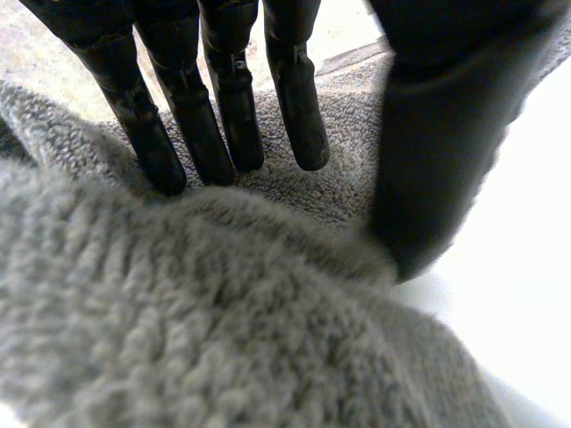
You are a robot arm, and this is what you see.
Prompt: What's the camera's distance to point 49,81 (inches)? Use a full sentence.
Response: Seen from the camera, point 49,81 lies at a depth of 20.8 inches.

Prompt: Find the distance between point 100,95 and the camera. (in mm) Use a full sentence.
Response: Point 100,95 appears at a camera distance of 565 millimetres.

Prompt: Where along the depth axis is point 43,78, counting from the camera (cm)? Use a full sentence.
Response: From the lens, point 43,78 is about 52.3 centimetres away.

